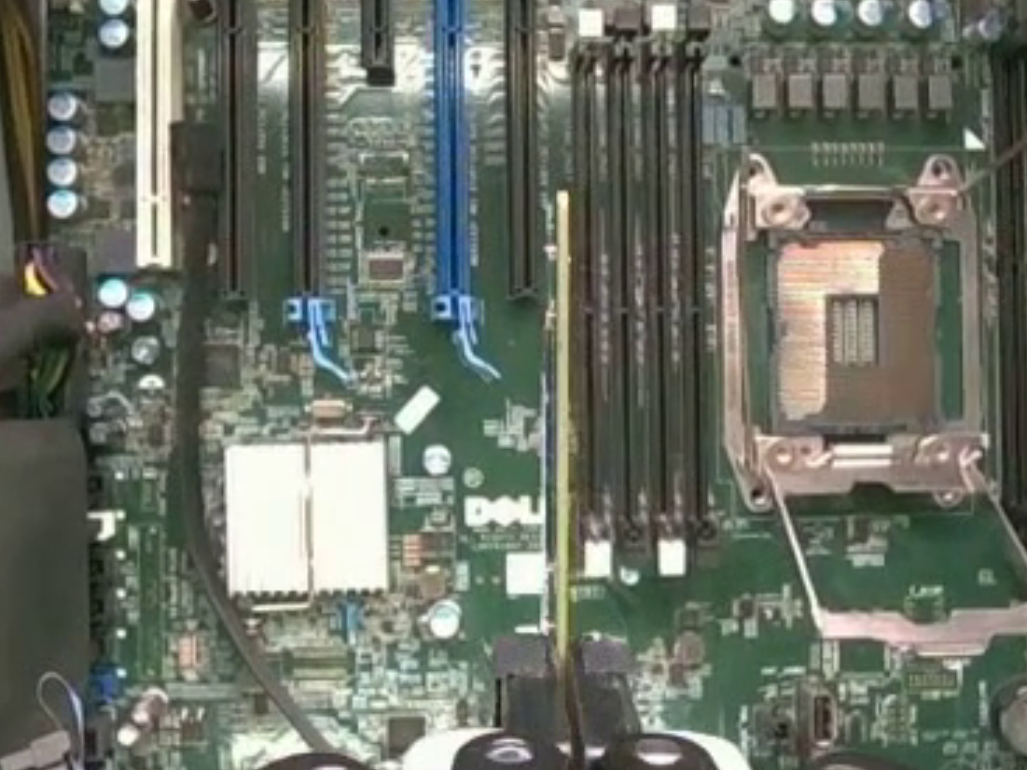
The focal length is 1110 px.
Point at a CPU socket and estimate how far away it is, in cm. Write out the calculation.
Pixel: (852, 337)
Edges: (849, 186), (857, 485)
Apparent size = √((857 − 849)² + (485 − 186)²) = 299 px
Physical size ≈ 8.6 cm
Depth = focal length × physical size / apparent size = 1110 × 8.6 / 299 = 31.9 cm
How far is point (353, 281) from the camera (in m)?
0.32
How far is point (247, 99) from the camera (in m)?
0.31
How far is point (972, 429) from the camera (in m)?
0.32
